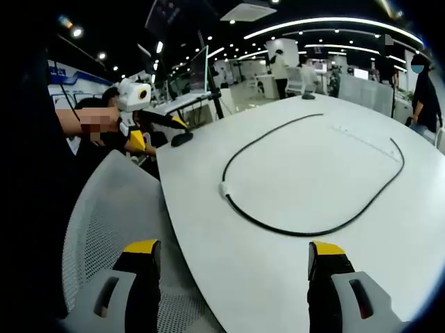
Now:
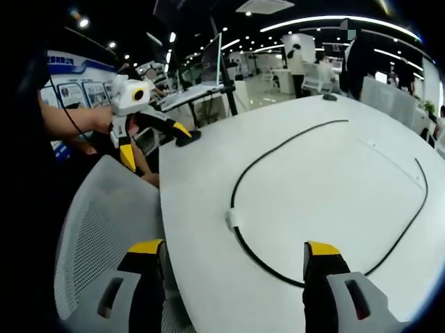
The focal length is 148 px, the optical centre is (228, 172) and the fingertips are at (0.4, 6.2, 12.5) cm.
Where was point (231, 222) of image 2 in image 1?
[223, 191]
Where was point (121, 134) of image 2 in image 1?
[130, 124]
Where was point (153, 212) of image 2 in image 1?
[156, 202]
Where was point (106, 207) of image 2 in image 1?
[112, 203]
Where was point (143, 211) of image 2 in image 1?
[148, 203]
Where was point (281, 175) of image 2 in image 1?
[264, 161]
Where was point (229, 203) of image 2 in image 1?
[220, 180]
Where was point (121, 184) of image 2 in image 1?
[126, 179]
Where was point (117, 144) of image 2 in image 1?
[127, 132]
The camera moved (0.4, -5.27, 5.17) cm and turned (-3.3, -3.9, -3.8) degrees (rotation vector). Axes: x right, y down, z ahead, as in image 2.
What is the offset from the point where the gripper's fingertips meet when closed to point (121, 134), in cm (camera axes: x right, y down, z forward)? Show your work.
Match in image 1: (130, 124)
Lens distortion: noticeable, but triangulation still works here
With the camera's turn undone = (130, 124) rotated by (3.3, 3.9, 3.8) degrees = (146, 111)
Disparity in x = 146 - 121 = 25 px
Pixels from centre = 146 - 228 = -82 px
Depth = (focal length × move right - pixels from centre × move ahead) / disparity = (148 × 0.4 - (-82) × 5.17) / 25 = (59.2 - (-423.94)) / 25 = 483.14 / 25 = 19.3 cm
Right of the camera ≈ -18.0 cm
Down from the camera ≈ -6.4 cm
Offset = (right, down, depth) - fingertips = (-18.0, -6.4, 19.3) - (0.4, 6.2, 12.5) = (-18.4, -12.6, 6.8) cm
Between the fingers? no
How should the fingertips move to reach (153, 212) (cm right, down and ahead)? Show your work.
Match in image 1: (156, 202)
Lens distortion: too large to triangulate
Estimated depth ≈ 28.5 cm
Right of the camera ≈ -16.6 cm
Down from the camera ≈ 8.9 cm
Offset = (right, down, depth) - fingertips = (-16.6, 8.9, 28.5) - (0.4, 6.2, 12.5) = (-17.0, 2.7, 16.0) cm
Between the fingers? no
